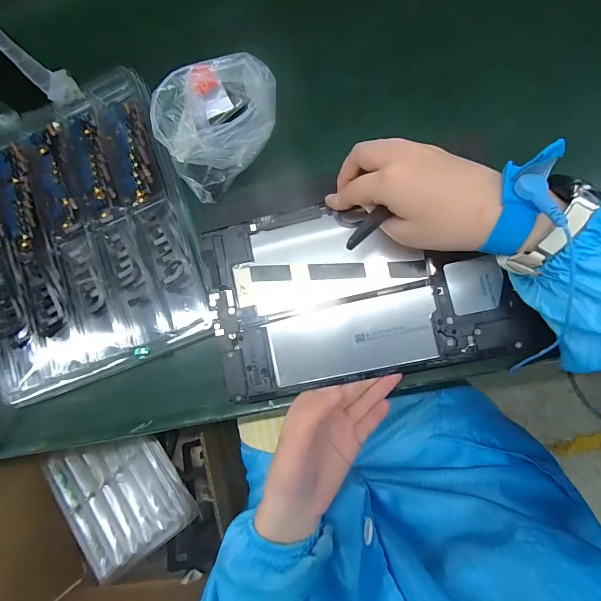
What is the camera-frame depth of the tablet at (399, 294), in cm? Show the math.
Edges: (225, 379), (551, 330)
True size across the view ≈ 27.0 cm
Apparent size = √((551 - 225)² + (379 - 330)²) = 330 px
Focal length ≈ 350 px
Distance = focal length · true size / apparent size = 350 · 27.0 / 330 = 28.6 cm
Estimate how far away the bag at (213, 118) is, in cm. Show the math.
Edges: (214, 58), (214, 203)
True size across the view ≈ 12.6 cm
Apparent size = 203 - 58 = 145 px
Distance = focal length · true size / apparent size = 350 · 12.6 / 145 = 30.4 cm
